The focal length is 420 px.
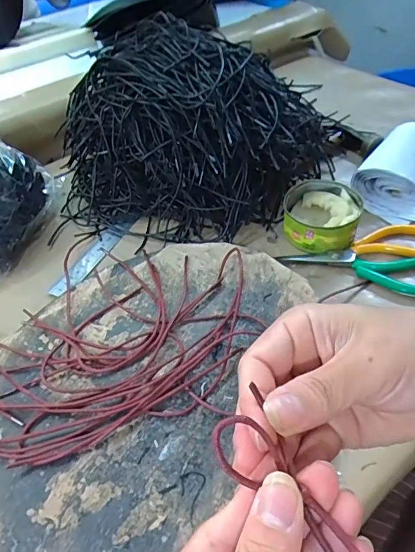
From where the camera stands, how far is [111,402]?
1.116 ft

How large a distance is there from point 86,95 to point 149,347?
1.005 ft

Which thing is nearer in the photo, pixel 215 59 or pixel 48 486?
pixel 48 486

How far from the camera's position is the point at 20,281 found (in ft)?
1.497

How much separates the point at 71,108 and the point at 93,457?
392 millimetres

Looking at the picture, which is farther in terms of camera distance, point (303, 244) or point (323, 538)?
point (303, 244)

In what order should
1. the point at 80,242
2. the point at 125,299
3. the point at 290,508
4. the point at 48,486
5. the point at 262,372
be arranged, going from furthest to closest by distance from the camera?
the point at 80,242, the point at 125,299, the point at 48,486, the point at 262,372, the point at 290,508

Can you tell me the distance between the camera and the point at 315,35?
2.285 ft

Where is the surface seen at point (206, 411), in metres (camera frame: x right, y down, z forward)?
(-0.001, 0.107, 0.331)

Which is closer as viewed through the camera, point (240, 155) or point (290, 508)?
point (290, 508)

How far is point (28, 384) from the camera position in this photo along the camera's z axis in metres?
0.356

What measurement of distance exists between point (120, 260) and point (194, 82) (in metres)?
0.198

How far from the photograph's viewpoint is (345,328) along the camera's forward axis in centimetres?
19.6

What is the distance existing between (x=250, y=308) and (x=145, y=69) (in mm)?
269

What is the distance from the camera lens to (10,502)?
29.6 centimetres

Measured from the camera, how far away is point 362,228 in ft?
1.589

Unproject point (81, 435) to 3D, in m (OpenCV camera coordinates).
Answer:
(-0.097, 0.123, 0.324)

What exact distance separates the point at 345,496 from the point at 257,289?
0.878ft

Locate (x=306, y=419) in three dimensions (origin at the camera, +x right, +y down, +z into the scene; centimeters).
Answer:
(3.9, 5.7, 16.8)

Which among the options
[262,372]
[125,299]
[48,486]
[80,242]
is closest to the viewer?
[262,372]

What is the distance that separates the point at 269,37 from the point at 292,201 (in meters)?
0.363

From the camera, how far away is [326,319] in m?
0.200

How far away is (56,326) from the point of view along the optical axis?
39.5 cm
